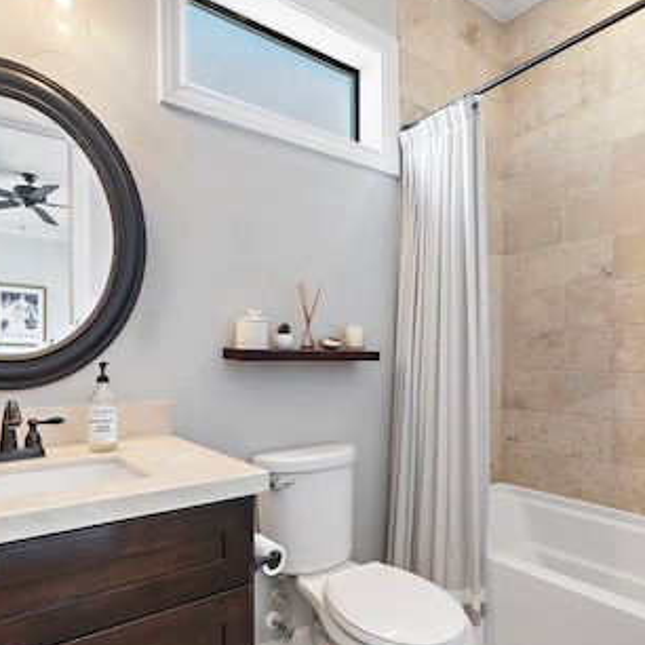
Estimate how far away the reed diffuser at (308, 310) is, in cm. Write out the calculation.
Endpoints: (304, 281), (304, 347)
True size: about 24.8 cm
Apparent size = 347 - 281 = 66 px
Focal length: about 480 px
Depth = focal length * true size / apparent size = 480 * 24.8 / 66 = 180.4 cm
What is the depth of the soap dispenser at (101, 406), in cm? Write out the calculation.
Endpoints: (103, 361), (103, 451)
True size: about 23.6 cm
Apparent size = 451 - 361 = 90 px
Depth = focal length * true size / apparent size = 480 * 23.6 / 90 = 125.9 cm
